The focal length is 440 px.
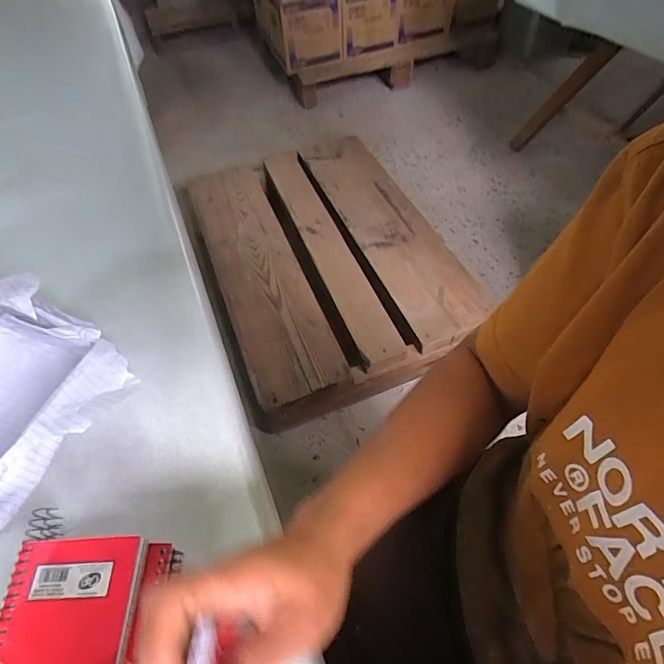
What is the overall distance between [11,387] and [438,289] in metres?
1.075

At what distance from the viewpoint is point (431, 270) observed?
1.325 m

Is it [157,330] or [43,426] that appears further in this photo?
[157,330]

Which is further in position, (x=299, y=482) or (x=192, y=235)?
(x=192, y=235)

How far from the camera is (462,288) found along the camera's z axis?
4.230ft

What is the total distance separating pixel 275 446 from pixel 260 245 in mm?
634

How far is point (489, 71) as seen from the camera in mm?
2240

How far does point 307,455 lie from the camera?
119.6 cm

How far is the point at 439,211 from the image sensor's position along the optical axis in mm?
1718

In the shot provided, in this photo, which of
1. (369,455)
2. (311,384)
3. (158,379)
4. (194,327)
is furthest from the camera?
(311,384)

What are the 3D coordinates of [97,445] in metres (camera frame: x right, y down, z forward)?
(-0.194, 0.094, 0.365)

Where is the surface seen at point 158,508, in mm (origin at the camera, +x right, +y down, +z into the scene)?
(-131, 133, 334)

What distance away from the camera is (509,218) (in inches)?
66.26

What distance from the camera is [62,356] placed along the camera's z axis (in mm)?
403

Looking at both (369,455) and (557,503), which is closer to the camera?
(557,503)

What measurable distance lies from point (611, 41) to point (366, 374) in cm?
134.8

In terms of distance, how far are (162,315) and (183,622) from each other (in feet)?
1.097

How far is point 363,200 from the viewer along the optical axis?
58.93 inches

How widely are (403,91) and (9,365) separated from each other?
2311 mm

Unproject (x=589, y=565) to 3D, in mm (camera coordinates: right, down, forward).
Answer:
(141, 128, 242)

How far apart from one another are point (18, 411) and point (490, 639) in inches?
17.12

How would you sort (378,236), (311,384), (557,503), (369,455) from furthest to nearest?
(378,236) → (311,384) → (369,455) → (557,503)

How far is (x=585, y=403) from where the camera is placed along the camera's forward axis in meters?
0.245
